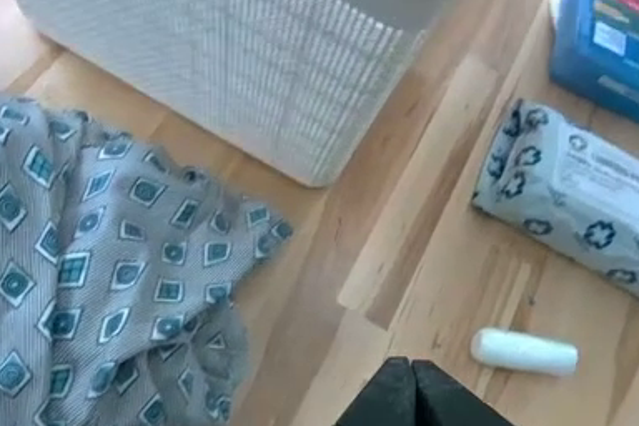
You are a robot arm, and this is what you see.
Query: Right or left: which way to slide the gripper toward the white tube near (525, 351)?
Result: right
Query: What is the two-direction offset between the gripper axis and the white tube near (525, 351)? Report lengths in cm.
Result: right: 11, down: 12
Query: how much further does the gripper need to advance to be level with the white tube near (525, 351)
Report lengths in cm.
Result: 26
